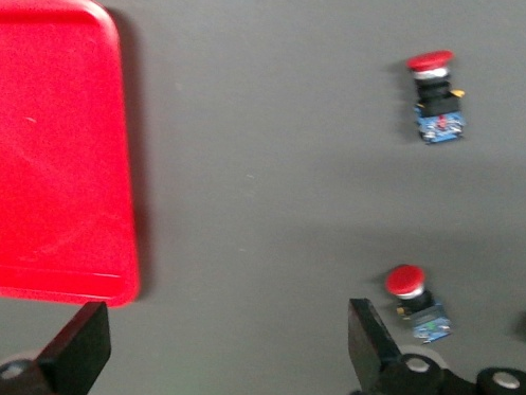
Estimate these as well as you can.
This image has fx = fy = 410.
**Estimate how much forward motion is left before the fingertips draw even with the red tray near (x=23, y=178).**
around 0.308 m

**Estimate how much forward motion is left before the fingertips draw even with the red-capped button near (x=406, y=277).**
around 0.249 m

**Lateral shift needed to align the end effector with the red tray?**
left: 0.257 m

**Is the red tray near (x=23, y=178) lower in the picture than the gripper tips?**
no

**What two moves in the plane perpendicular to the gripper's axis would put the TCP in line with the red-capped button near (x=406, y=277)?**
right: 0.164 m / down: 0.068 m

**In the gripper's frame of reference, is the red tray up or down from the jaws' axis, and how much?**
up: 0.028 m

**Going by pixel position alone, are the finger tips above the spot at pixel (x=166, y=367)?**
yes

